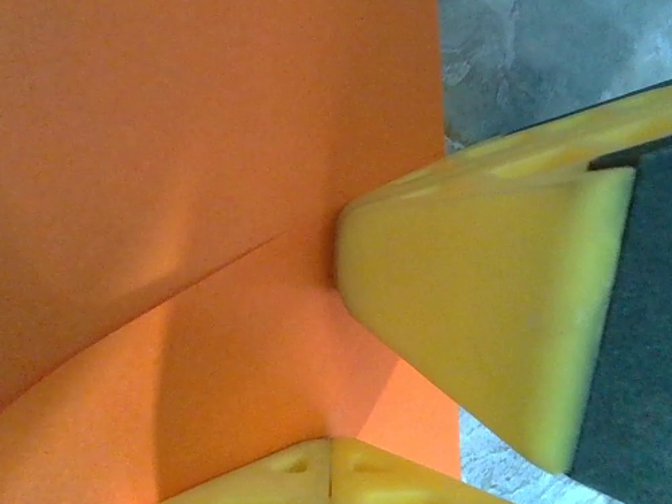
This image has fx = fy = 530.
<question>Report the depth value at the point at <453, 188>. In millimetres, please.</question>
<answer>Approximately 66 millimetres.</answer>
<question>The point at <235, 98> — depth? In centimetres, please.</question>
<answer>Close to 6.6 centimetres.</answer>
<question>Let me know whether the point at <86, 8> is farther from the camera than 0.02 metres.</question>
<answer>yes</answer>
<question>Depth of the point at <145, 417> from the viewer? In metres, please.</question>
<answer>Looks like 0.067 metres.</answer>
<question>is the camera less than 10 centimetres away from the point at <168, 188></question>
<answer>yes</answer>
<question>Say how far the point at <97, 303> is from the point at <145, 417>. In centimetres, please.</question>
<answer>Roughly 1.7 centimetres in a straight line.</answer>
